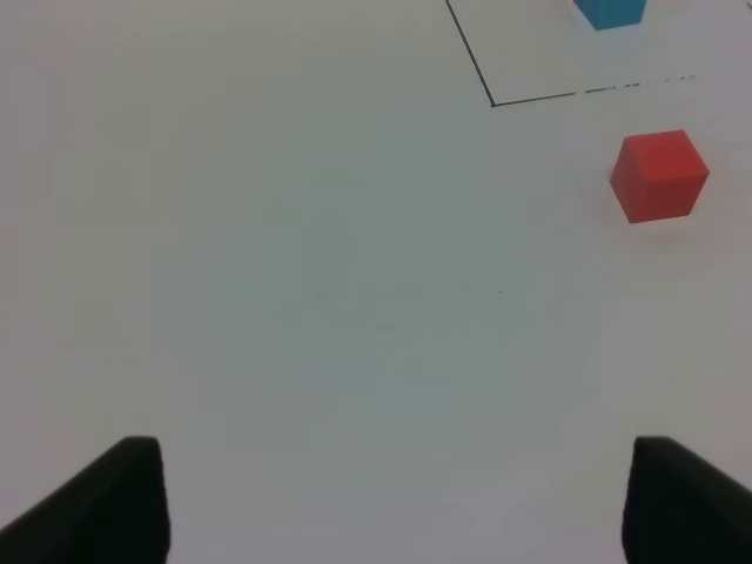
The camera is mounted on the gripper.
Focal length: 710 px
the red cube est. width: 5.8 cm
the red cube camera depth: 43.1 cm
